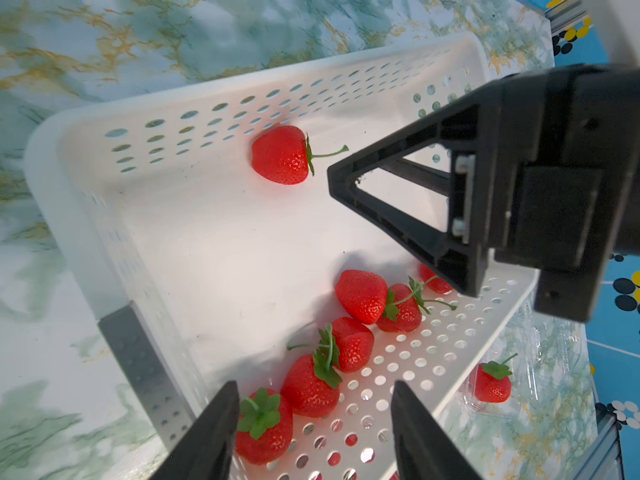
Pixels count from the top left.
Q1. To get the tool pointing straight at the strawberry near (x=284, y=156), which way do I go and by how much? No need to be exact.
A1. The offset is 17 millimetres to the left and 46 millimetres up.

Q2. The gripper must shift which way to line up with the white basket near (x=227, y=250), left or right?
A2. left

Q3. Tell me the along-axis distance from the gripper's tips to the strawberry near (x=284, y=156). No need to be exact.
A3. I'd say 140 millimetres.

Q4. From the tips of the fingers, how far forward along the approach axis is the white basket near (x=227, y=250)? No need to be exact.
A4. Something like 113 millimetres.

